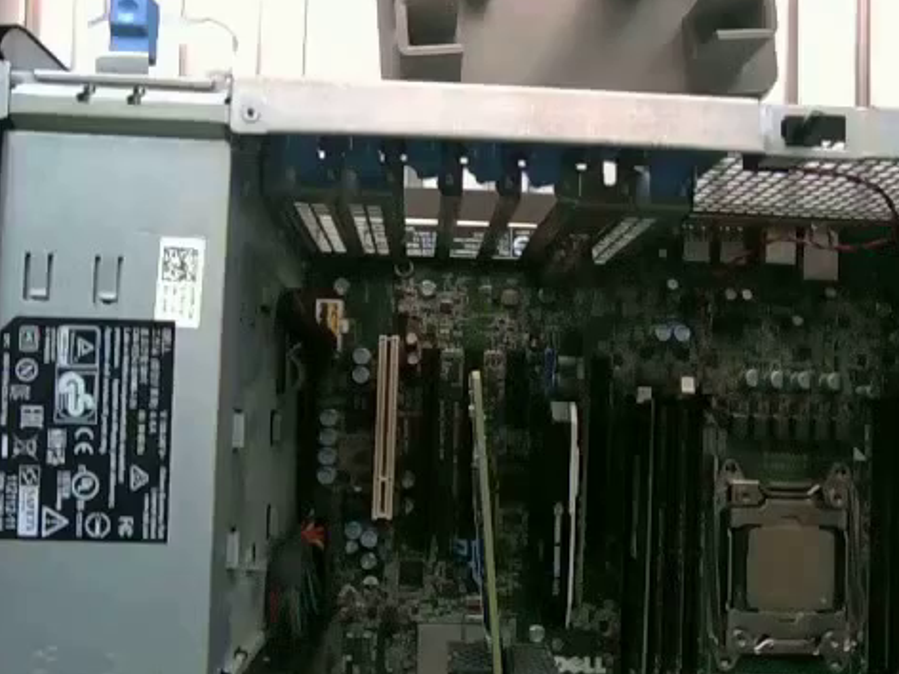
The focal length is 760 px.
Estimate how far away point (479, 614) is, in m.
0.364
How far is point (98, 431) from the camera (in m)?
0.216
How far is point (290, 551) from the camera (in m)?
0.307
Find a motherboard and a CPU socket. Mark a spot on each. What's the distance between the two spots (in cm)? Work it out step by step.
Motherboard: at (726, 440), depth ≈ 37.1 cm
CPU socket: at (785, 539), depth ≈ 36.6 cm
Gap across the image ≈ 5.5 cm
Depth gap = 37.1 - 36.6 = 0.5 cm
Straight-line distance = √(gap across the image² + depth gap²) = √(5.5² + 0.5²) = 5.5 cm
